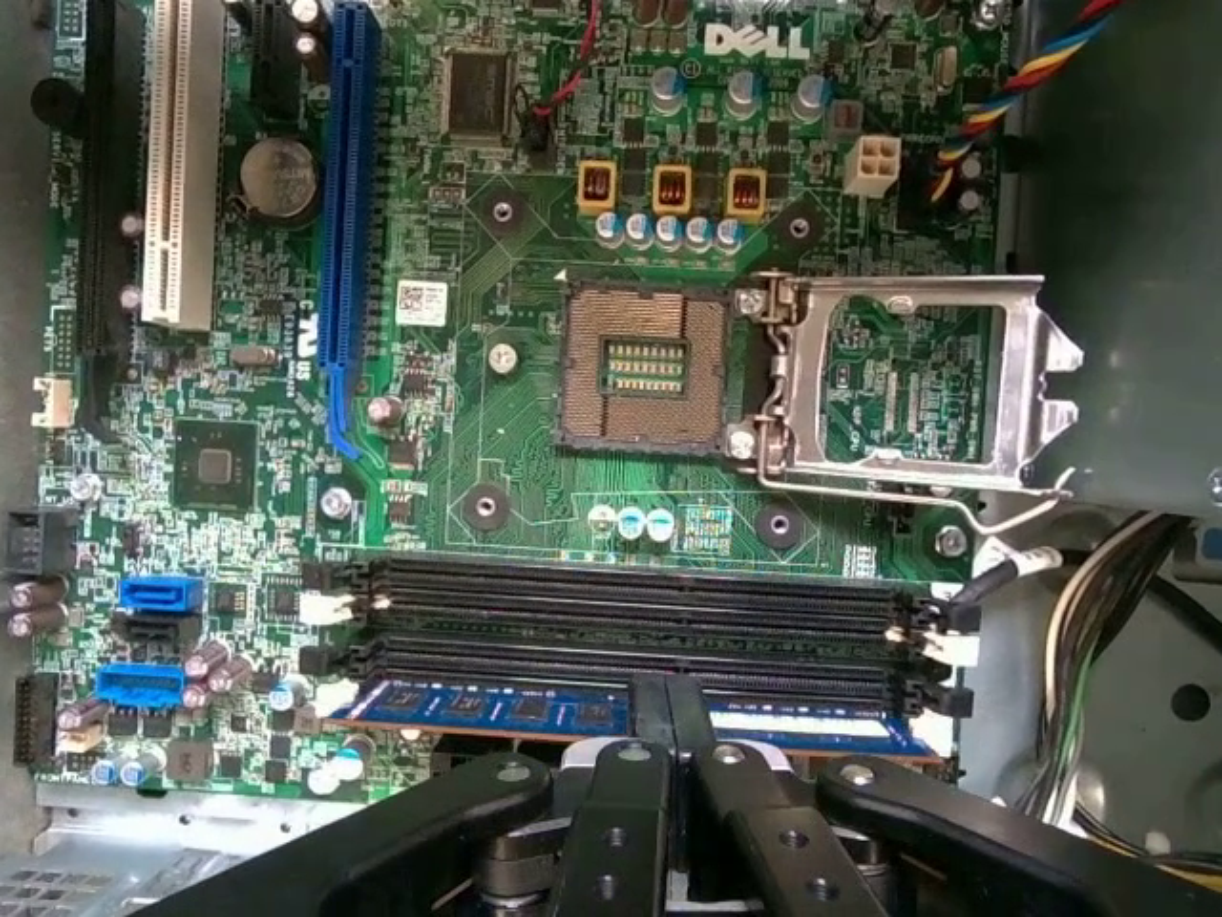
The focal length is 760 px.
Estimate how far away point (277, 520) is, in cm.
19.6
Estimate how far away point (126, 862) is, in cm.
20.0
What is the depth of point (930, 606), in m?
0.18
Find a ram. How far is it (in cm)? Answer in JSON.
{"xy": [480, 709], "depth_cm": 18.0}
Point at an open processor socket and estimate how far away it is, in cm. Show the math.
Location: (640, 365)
Opposite edges: (563, 365), (723, 373)
Span in the image = sqrt((723 - 563)^2 + (373 - 365)^2) = 160 px
Actual span: about 4.1 cm
Depth = focal length * actual span / span in the image = 760 * 4.1 / 160 = 19.5 cm
